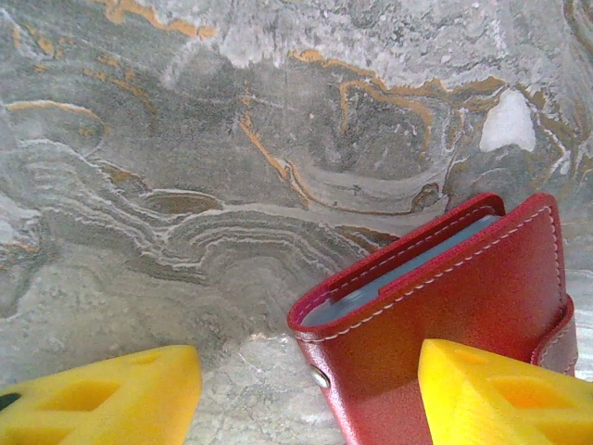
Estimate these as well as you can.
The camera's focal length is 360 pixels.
Prompt: Compute the depth of the spot at (268, 216) in camera coordinates. Roughly is fine.
Response: 9 centimetres

Prompt: Checking: how far is the spot at (473, 128) from my camera right now? Roughly is fine.
Response: 10 centimetres

Prompt: I'd like the distance from the camera to the spot at (83, 55). Roughly is fine.
Response: 7 centimetres

Prompt: How much distance separates the camera from the spot at (82, 406)? Roughly is fine.
Response: 7 centimetres

Prompt: Could you tell me how far apart the spot at (30, 120) and the spot at (268, 216) really are? Roughly is fine.
Response: 5 centimetres

Prompt: Depth reading at the spot at (30, 120)? Roughly is fine.
Response: 7 centimetres

